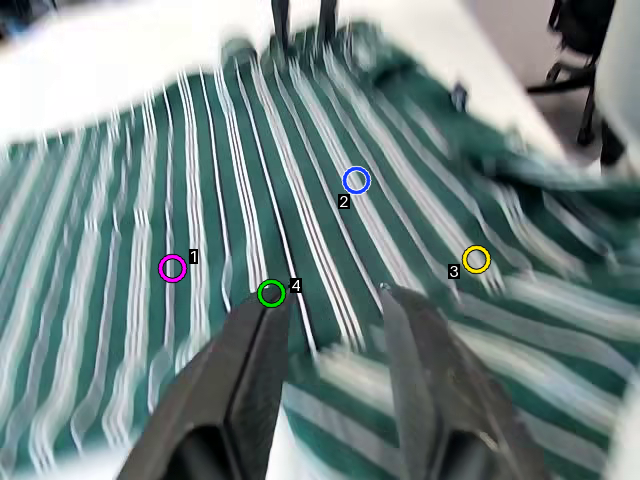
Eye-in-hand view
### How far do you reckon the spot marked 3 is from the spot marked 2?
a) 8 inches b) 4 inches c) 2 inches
b)

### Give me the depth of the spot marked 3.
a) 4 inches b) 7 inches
b)

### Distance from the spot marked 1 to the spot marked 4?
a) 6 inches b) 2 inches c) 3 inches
a)

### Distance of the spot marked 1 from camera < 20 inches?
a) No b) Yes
b)

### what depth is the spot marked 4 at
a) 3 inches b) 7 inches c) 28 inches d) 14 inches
a)

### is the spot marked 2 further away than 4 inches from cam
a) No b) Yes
b)

